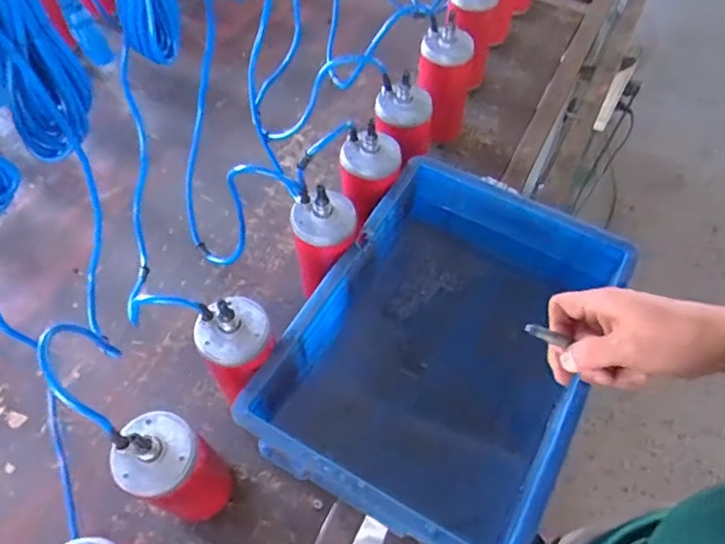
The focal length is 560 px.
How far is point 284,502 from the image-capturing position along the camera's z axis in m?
0.632

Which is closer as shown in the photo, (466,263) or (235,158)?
(466,263)

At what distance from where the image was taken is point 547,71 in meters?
1.062

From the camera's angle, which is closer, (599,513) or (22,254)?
(22,254)

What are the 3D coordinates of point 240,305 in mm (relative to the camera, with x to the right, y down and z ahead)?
(-126, 34, 574)

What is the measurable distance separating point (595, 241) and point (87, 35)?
55.7cm

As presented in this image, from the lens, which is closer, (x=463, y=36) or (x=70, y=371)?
(x=70, y=371)

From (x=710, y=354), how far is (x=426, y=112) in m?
0.446

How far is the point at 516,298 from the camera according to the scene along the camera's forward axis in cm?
75.8

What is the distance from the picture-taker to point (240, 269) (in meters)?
0.799

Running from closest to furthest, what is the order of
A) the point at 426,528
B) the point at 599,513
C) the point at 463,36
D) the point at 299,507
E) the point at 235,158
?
the point at 426,528 < the point at 299,507 < the point at 463,36 < the point at 235,158 < the point at 599,513

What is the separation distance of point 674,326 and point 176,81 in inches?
33.88

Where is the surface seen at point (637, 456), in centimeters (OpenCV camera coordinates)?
(69.7, 46.8, 141.0)

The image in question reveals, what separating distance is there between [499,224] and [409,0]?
0.634 meters

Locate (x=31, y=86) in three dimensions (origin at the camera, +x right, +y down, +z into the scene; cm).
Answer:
(-27.5, -15.4, 46.2)

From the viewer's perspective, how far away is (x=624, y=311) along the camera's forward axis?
1.490ft

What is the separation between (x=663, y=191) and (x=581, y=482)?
0.948 m

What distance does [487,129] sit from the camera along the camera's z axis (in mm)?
949

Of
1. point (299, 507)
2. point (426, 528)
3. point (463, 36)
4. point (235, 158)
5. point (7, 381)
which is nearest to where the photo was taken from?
point (426, 528)

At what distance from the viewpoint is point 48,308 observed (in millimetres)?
757

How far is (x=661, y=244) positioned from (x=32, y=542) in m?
1.722

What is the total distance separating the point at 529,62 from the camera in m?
1.046

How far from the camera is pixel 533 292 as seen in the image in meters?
0.748
